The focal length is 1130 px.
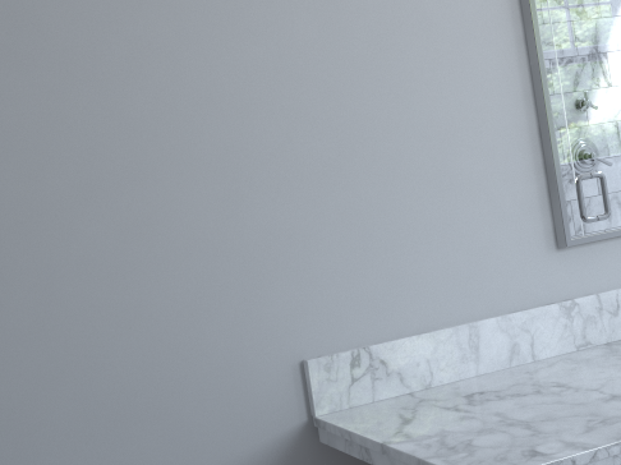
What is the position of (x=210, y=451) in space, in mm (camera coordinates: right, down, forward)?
(-184, 403, 2137)

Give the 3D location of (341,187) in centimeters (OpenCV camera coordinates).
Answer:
(6, -9, 224)

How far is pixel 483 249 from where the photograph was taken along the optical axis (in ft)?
7.73

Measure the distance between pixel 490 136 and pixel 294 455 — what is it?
76 cm

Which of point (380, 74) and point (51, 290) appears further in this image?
point (380, 74)

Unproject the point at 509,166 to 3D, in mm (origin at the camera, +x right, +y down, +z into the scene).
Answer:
(420, -139, 2379)

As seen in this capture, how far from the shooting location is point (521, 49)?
2.39 m

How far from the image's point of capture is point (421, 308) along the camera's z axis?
90.6 inches

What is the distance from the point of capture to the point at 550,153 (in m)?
2.39

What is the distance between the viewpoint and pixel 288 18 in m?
2.19

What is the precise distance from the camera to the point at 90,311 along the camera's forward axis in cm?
205

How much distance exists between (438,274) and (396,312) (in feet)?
0.40

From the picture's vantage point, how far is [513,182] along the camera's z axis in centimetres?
238

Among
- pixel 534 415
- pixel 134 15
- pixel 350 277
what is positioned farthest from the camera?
pixel 350 277

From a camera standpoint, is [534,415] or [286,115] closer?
[534,415]

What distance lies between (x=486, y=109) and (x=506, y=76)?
3.5 inches

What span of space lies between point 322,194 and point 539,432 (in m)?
0.65

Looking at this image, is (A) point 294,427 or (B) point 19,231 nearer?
(B) point 19,231

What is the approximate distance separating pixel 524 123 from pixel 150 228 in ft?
2.75

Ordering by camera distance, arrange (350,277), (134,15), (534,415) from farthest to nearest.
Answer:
(350,277), (134,15), (534,415)

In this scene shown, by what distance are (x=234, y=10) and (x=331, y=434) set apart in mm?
821

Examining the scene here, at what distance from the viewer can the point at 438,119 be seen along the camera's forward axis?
7.60 feet

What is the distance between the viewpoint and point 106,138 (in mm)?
2062
